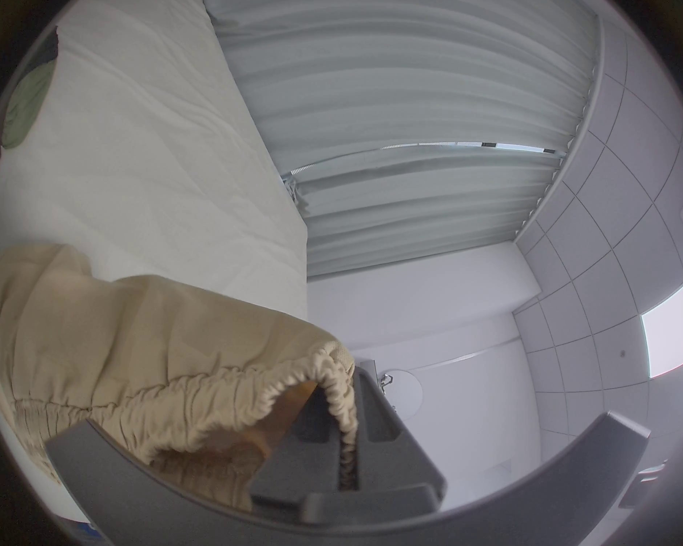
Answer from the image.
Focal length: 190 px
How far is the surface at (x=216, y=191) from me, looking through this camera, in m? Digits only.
0.50
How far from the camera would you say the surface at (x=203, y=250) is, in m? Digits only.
0.43
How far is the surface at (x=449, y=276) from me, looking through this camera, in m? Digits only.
2.01
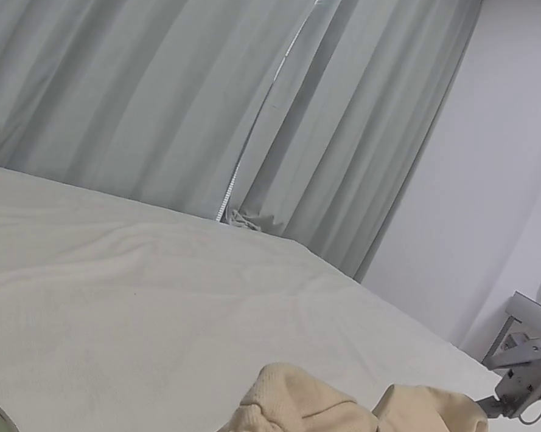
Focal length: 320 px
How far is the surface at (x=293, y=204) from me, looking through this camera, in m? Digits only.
1.66
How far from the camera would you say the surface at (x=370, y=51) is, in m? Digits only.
1.54
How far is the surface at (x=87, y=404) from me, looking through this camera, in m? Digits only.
0.23
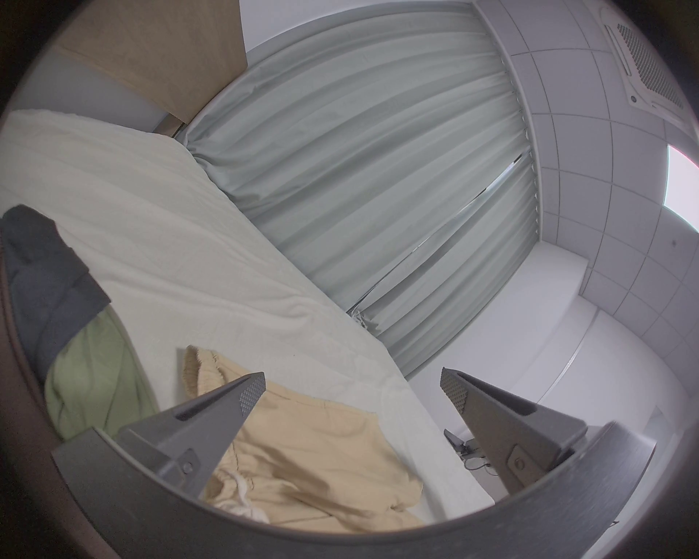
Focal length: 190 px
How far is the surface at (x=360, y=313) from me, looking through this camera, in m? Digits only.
1.42
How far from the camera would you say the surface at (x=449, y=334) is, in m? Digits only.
1.87
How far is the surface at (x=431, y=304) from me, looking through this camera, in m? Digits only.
1.64
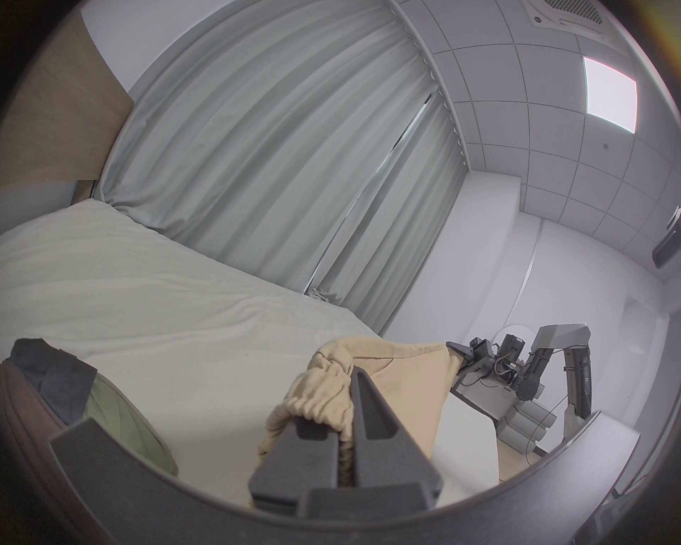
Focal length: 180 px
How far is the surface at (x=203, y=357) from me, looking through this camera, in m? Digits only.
0.31
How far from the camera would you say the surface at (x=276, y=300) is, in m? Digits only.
0.90
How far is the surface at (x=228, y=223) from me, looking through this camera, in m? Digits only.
0.90
